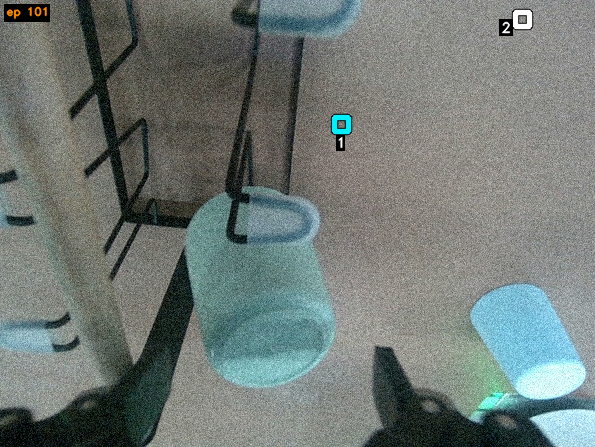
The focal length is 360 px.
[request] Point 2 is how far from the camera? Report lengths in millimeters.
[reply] Its depth is about 218 millimetres.
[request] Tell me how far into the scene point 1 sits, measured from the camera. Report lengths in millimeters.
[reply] It's 256 millimetres away.
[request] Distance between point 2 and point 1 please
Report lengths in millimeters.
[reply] Best guess: 125 millimetres.
